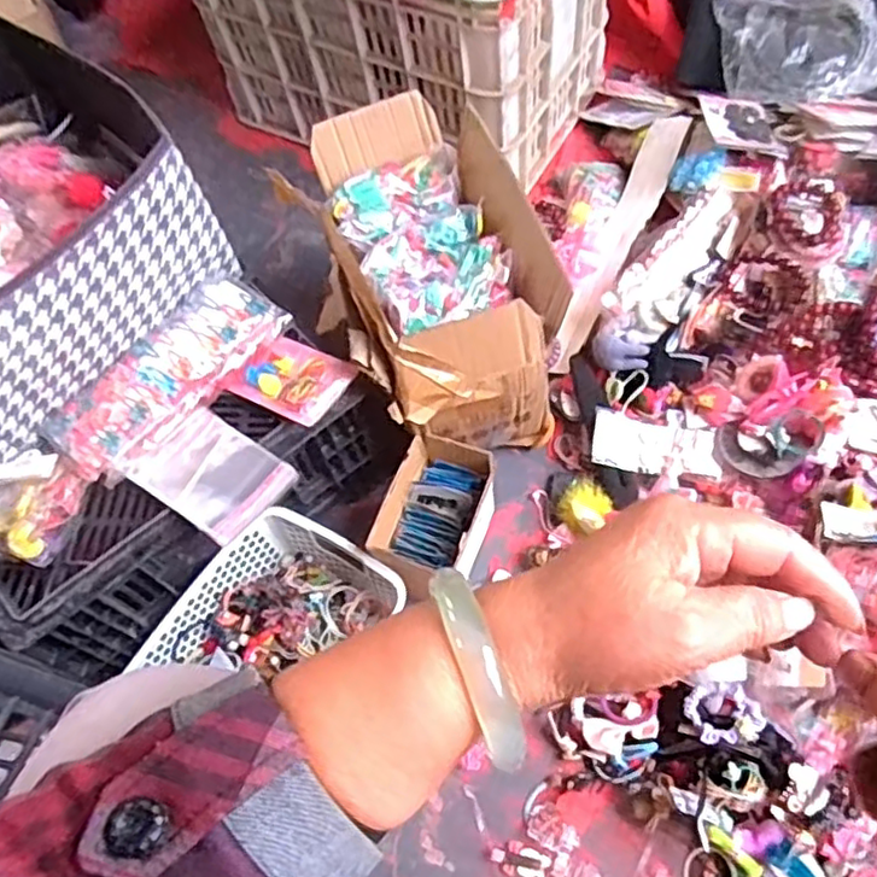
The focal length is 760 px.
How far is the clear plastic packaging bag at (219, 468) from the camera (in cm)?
69.7
